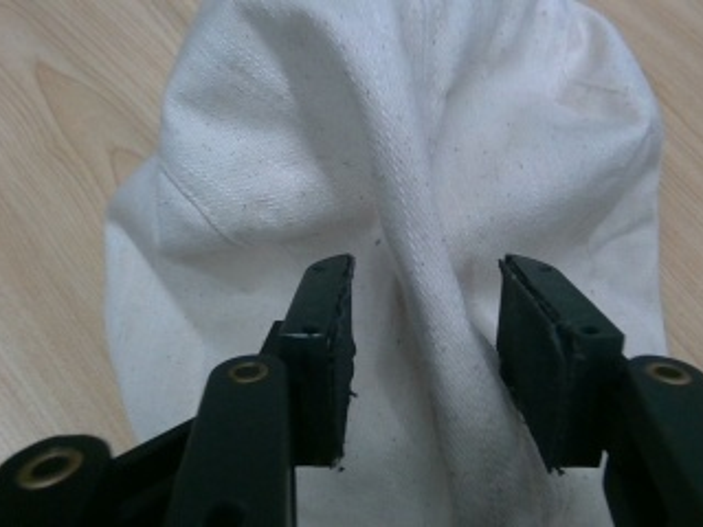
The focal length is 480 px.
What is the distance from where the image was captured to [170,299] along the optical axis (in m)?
0.17

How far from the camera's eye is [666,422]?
2.19 inches

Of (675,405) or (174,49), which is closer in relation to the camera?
(675,405)

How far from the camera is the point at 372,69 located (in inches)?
3.87

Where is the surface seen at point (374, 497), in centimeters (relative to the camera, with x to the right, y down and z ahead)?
(0.7, 7.2, 14.6)

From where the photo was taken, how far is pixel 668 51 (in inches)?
9.30

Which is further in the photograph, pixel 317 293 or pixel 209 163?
pixel 209 163

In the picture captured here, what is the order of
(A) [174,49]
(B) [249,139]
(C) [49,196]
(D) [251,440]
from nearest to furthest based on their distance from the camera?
1. (D) [251,440]
2. (B) [249,139]
3. (C) [49,196]
4. (A) [174,49]

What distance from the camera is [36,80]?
0.712 ft

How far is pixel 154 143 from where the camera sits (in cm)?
20.9

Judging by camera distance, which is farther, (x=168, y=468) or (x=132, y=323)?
(x=132, y=323)

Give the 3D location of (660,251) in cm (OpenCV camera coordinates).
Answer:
(13.7, -0.5, 20.1)

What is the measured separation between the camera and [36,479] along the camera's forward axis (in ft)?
0.19

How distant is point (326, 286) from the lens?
0.302ft

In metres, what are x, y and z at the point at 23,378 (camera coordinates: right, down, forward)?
(-0.117, 0.041, 0.177)

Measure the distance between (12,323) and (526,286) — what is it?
185 millimetres

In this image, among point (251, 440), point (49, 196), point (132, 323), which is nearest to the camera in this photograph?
point (251, 440)

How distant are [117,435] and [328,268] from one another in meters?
0.12

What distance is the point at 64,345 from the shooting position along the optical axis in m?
0.18

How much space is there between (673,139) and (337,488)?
0.716 ft

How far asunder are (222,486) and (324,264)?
0.190ft

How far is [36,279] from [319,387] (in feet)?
0.53
